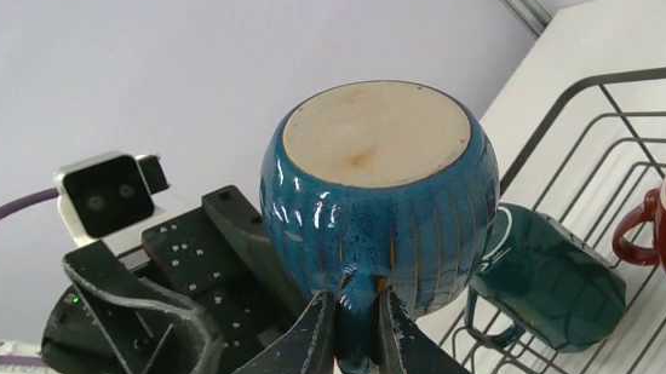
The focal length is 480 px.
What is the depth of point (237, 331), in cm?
24.7
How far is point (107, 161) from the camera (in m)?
0.271
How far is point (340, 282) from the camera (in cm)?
14.8
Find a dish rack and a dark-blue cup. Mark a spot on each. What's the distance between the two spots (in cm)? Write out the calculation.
Dish rack: at (610, 153), depth ≈ 48.3 cm
Dark-blue cup: at (379, 180), depth ≈ 14.4 cm
Difference in the image plane ≈ 25.3 cm
Depth difference = 48.3 - 14.4 = 33.9 cm
Distance = sqrt(difference in the image plane^2 + depth difference^2) = sqrt(25.3^2 + 33.9^2) = 42.3 cm
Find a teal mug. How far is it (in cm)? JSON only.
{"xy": [560, 293], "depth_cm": 33.5}
